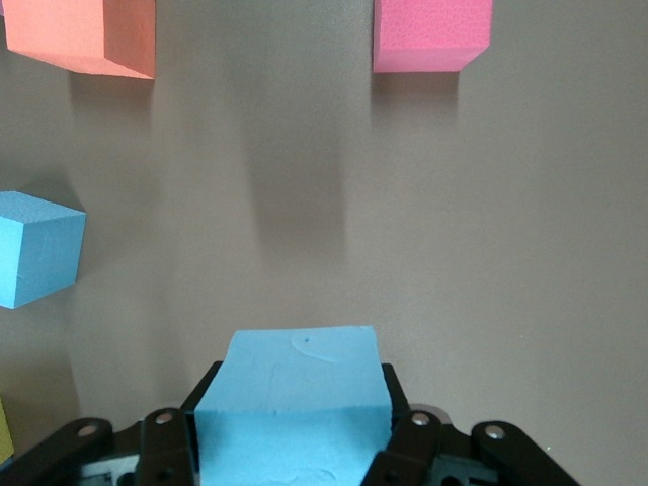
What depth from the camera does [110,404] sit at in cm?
33.8

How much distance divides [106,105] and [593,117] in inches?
13.70

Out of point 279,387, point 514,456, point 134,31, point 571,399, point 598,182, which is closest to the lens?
point 514,456

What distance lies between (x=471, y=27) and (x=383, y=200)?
0.12 metres

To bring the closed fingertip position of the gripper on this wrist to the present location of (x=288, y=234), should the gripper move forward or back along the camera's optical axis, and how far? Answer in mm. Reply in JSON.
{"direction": "forward", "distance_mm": 134}

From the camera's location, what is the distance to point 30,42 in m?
0.22

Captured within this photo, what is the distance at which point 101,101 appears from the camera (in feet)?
0.94

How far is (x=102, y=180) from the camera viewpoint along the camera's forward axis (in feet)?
0.98

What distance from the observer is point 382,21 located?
0.693ft

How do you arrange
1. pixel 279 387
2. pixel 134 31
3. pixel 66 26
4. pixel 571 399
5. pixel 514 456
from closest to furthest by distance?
pixel 514 456, pixel 279 387, pixel 66 26, pixel 134 31, pixel 571 399

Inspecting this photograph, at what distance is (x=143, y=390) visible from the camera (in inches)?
13.11

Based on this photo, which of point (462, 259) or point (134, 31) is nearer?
point (134, 31)

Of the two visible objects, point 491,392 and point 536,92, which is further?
point 491,392

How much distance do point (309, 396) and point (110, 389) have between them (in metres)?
0.29

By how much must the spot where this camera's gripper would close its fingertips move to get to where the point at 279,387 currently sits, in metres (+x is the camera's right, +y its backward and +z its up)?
(-0.005, 0.038, 0.017)

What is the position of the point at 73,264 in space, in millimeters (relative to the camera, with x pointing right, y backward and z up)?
(-202, -309, -14)

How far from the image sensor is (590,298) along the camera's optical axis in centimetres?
29.3

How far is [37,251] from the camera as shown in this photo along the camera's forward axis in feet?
0.88

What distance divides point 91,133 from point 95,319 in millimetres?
150

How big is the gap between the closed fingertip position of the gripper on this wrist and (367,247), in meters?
0.15

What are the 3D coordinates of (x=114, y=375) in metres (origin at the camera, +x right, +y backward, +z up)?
(-0.181, -0.332, -0.109)

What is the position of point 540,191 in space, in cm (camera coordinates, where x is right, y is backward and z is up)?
(15.3, -28.0, 4.0)

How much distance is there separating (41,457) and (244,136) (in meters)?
0.23

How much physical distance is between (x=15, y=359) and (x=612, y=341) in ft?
1.61

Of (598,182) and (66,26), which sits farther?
(598,182)

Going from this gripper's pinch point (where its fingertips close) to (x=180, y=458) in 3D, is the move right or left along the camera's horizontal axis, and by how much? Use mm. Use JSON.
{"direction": "left", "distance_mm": 23}

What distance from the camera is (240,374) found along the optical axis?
0.444 feet
